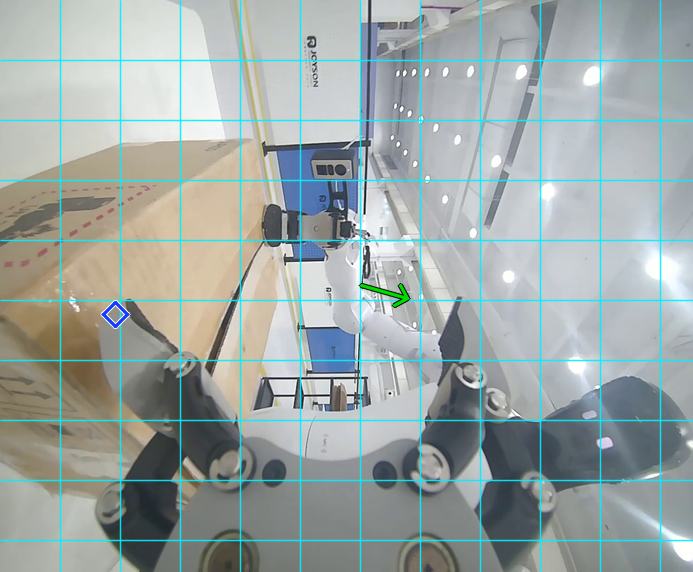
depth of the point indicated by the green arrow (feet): 22
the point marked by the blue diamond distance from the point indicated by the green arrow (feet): 22
